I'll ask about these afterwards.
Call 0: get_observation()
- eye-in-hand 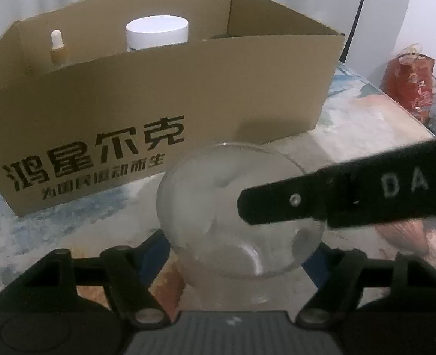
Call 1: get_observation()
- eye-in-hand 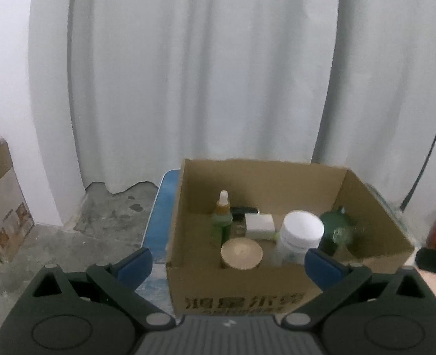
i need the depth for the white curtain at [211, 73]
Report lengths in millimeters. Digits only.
992
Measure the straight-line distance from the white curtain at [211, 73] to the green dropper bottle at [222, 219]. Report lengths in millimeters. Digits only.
825
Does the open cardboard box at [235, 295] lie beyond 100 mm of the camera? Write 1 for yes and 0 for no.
1
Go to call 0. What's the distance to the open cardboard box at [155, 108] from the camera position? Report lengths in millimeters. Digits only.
189
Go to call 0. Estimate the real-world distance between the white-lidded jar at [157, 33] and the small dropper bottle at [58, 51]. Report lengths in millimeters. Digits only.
132
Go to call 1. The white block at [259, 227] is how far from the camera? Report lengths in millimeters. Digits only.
398
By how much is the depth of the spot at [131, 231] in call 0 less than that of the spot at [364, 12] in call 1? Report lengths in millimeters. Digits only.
502
